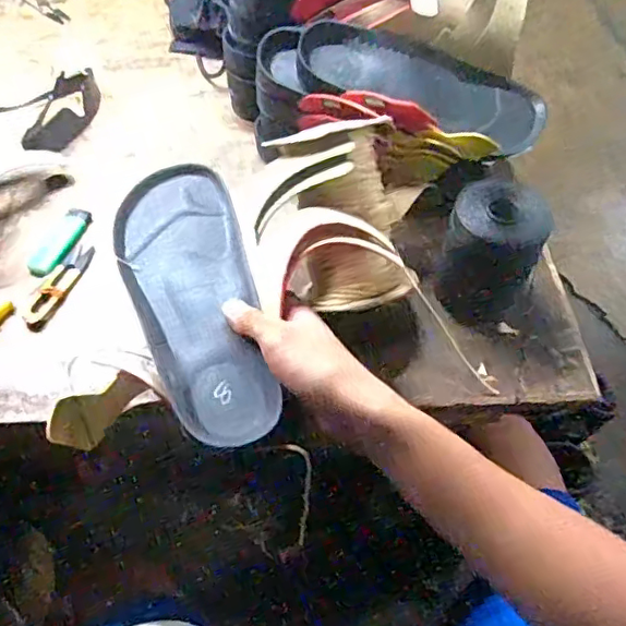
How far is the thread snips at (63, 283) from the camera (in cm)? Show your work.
Edge pixels: (92, 246), (26, 326)
True span ≈ 9.6 cm
Span in pixels = √((92 − 26)² + (326 − 246)²) = 104 px
Focal length ≈ 610 px
Distance = focal length × true span / span in pixels = 610 × 9.6 / 104 = 56.3 cm
